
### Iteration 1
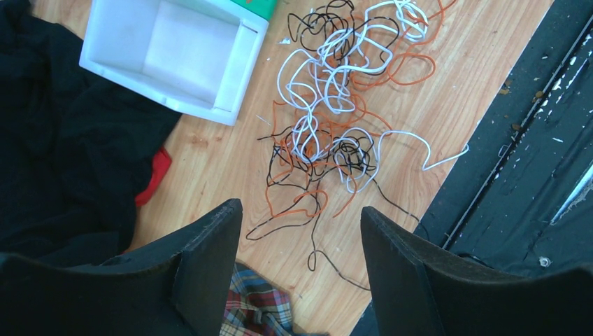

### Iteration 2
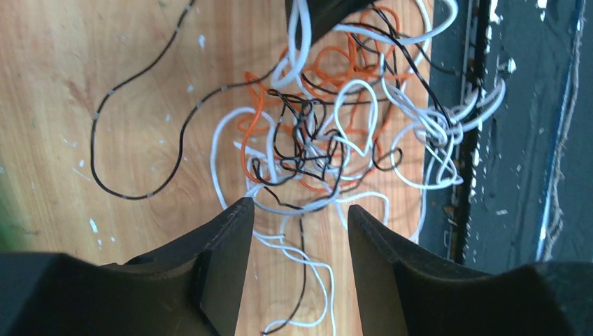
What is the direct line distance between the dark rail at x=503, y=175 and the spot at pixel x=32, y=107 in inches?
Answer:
12
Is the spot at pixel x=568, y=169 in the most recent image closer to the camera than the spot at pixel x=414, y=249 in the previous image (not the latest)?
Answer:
no
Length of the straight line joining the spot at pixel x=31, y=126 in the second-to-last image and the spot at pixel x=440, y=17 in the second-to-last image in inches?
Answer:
22
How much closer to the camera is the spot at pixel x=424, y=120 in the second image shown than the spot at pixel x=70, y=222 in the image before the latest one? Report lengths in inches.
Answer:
5
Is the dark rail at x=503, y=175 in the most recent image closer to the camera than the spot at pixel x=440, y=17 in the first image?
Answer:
yes
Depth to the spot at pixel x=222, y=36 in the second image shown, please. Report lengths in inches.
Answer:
7
